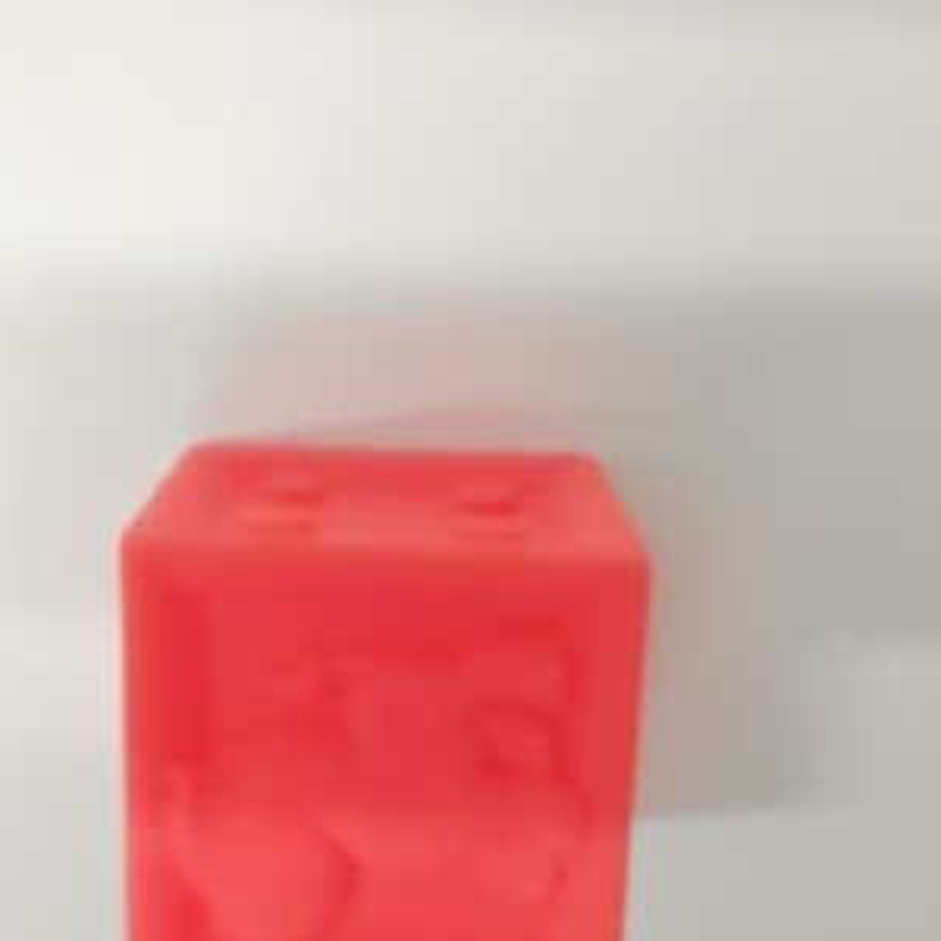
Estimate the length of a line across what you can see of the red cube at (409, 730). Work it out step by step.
Real size ~ 5.3 cm
Endpoints: (131, 723), (636, 737)
Size in the image = sqrt((636 - 131)**2 + (737 - 723)**2) = 505 px
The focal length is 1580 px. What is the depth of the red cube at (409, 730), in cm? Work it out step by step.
Distance from the camera = focal length * real size / size in the image = 1580 * 5.3 / 505 = 16.6 cm
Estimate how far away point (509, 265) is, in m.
0.203
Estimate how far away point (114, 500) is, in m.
0.212
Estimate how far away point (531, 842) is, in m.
0.171
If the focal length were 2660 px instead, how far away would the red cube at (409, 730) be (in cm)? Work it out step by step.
Distance from the camera = focal length * real size / size in the image = 2660 * 5.3 / 505 = 27.9 cm
